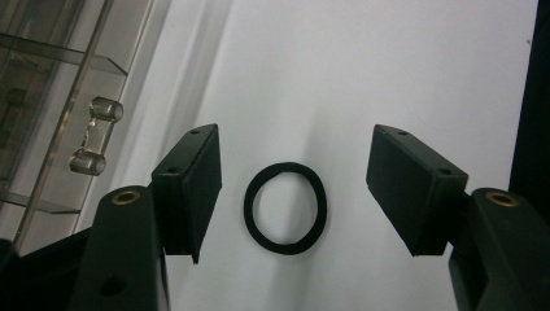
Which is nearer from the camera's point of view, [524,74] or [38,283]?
[38,283]

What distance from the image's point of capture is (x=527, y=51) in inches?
6.28

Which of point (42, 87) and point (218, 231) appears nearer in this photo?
point (218, 231)

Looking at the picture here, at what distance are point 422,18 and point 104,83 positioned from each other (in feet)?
0.664

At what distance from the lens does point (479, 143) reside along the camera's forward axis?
0.152m

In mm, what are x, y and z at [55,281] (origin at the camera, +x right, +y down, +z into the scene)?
(-49, 28, 62)

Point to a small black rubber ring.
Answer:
(286,207)

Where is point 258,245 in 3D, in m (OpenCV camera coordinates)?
(-0.009, 0.048, 0.152)

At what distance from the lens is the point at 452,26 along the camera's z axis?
166 mm

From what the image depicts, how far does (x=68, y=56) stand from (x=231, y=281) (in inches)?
7.04

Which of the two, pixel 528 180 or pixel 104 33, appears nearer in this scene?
pixel 528 180

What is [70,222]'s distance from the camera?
16.3cm

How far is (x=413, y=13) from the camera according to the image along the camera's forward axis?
17.0 centimetres

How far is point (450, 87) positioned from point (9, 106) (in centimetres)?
25.3

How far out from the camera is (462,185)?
0.072m

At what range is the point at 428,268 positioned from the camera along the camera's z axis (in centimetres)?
14.2

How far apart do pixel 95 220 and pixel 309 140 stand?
11.7 centimetres

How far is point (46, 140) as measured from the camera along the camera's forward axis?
0.175m
